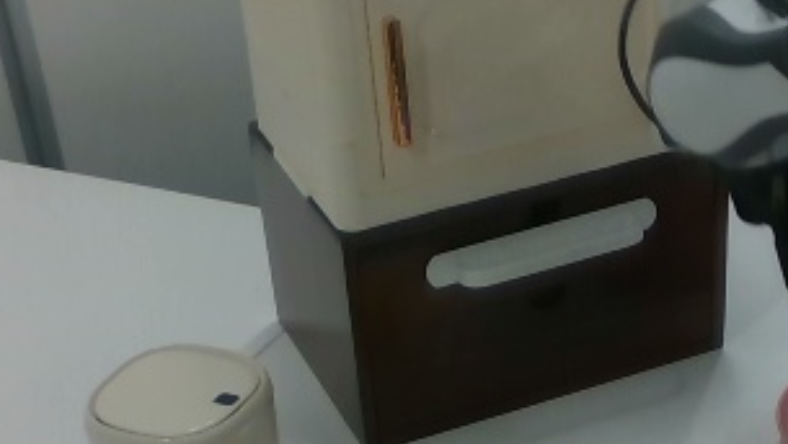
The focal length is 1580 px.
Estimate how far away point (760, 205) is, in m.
1.12
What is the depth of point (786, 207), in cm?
111.6
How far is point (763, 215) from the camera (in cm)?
112.6
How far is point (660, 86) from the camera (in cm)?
96.8
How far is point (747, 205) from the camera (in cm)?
113.0
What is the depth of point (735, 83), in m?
0.93
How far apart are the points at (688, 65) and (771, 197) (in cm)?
20.1
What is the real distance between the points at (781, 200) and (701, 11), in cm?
20.4
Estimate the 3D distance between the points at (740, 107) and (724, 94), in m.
0.01
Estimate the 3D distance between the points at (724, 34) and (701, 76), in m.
0.03
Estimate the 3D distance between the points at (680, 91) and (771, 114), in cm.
6.0
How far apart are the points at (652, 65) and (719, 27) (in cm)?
5.3
